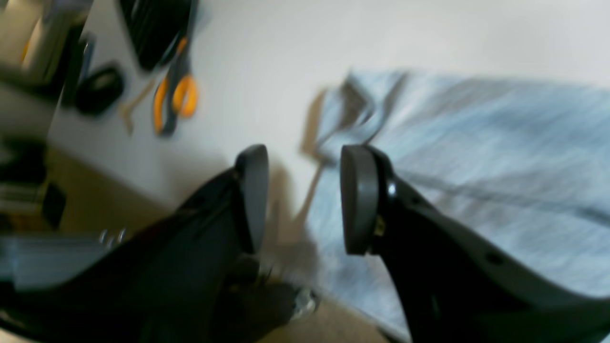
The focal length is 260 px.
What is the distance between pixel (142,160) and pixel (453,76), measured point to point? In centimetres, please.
Roughly 37.7 centimetres in a straight line.

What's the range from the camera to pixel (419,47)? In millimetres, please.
Close to 188 millimetres.

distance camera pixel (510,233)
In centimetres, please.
Somewhere near 14.6 centimetres.

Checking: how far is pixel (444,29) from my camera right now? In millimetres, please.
181 millimetres or so.

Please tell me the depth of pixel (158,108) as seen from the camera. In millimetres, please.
Pixel (158,108) sits about 333 millimetres away.

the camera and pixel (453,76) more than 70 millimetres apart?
Yes.

